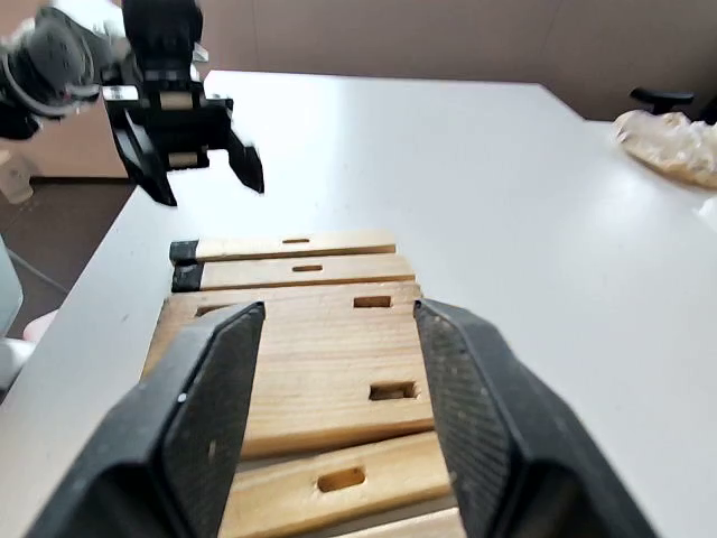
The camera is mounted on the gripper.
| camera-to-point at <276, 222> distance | 0.398 m |
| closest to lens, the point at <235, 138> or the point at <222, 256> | the point at <235, 138> |
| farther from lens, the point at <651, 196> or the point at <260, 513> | the point at <651, 196> |
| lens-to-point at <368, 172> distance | 0.482 m |
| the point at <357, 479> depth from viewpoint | 0.198 m |
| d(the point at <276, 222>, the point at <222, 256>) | 0.085 m |
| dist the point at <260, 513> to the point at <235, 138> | 0.248 m |
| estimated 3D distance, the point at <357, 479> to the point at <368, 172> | 0.396 m |
